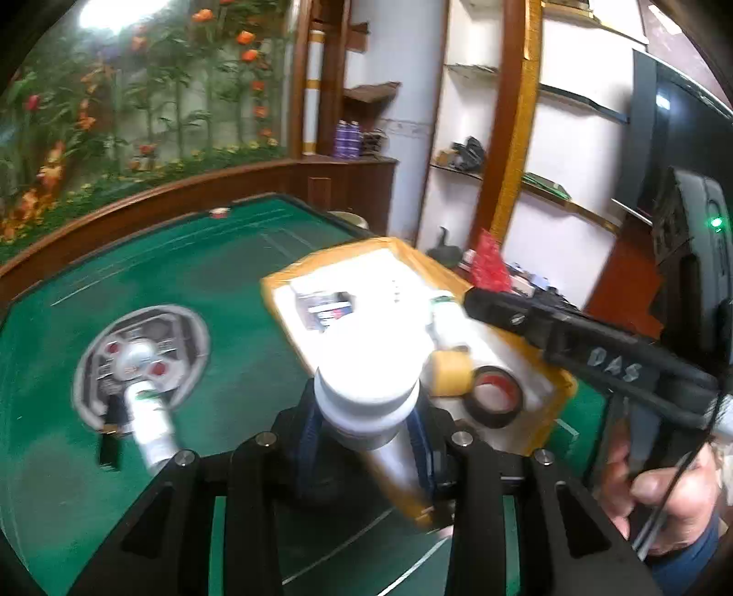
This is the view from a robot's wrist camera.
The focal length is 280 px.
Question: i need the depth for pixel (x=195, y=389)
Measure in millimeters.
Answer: 201 mm, roughly.

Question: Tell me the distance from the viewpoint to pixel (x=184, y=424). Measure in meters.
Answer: 0.173 m, roughly.

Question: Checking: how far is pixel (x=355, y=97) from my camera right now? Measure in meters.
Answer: That's 1.110 m.

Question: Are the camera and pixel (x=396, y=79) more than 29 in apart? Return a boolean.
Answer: True

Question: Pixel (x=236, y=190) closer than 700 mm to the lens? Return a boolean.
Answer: False

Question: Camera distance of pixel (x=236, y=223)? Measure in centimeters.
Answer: Estimated at 47.4 cm.

